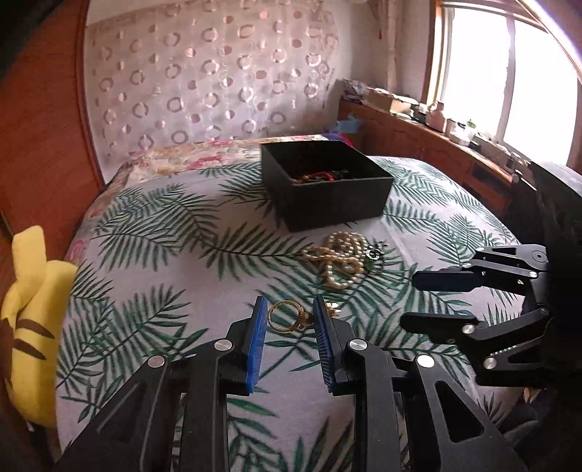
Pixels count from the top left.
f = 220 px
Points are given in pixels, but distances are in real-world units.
Q1. distance from pixel (285, 405) to pixel (125, 346)? No need to be exact.
A1. 128 millimetres

Q2. camera distance: pixel (151, 344) less than pixel (408, 88)?
A2. Yep

Q3. Check which of pixel (347, 73) and pixel (285, 405) is farther from the camera.
A3. Pixel (347, 73)

